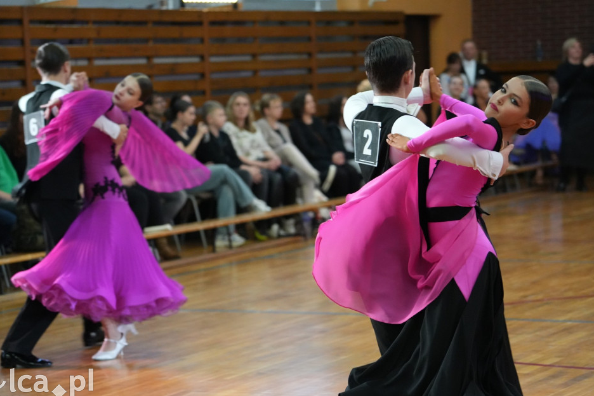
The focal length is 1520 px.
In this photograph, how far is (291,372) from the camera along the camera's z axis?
724 cm

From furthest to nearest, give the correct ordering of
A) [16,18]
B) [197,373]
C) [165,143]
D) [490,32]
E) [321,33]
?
[490,32], [321,33], [16,18], [165,143], [197,373]

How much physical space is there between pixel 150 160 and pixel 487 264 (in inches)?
160

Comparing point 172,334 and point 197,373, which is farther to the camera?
point 172,334

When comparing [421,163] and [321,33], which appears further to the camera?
[321,33]

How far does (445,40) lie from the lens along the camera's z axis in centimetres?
2210

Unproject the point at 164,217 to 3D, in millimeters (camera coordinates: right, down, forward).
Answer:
(-1124, 161, 12815)

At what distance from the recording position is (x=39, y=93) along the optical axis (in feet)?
26.8

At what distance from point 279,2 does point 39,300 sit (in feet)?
37.4

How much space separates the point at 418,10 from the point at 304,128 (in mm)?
6115

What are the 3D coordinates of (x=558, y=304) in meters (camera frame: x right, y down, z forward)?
(1.58, 0.64, 9.21)

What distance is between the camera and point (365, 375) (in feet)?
17.4

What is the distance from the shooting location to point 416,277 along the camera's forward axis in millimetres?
5135

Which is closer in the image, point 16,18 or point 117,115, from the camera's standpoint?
point 117,115

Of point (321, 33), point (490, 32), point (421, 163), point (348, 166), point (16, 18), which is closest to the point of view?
point (421, 163)

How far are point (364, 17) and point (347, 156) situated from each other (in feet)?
12.1

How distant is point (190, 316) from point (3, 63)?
16.3 feet

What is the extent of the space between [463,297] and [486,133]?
0.57m

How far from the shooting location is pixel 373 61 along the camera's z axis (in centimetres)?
521

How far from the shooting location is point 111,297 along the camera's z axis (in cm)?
760

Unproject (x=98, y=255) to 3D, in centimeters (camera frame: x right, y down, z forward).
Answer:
(-101, 29, 773)

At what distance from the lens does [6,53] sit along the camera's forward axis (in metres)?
13.4

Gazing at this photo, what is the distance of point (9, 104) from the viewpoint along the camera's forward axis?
13.6 m
